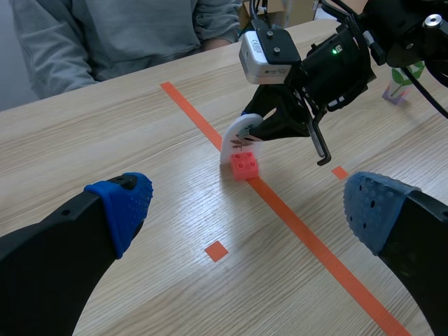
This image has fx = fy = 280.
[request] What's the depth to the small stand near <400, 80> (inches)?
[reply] About 19.0 inches from the camera.
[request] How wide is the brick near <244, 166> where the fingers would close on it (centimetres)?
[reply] 3.7 centimetres
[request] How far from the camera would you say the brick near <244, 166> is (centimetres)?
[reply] I'd estimate 37.7 centimetres.
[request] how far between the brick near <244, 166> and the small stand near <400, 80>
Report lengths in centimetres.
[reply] ~34.0 centimetres
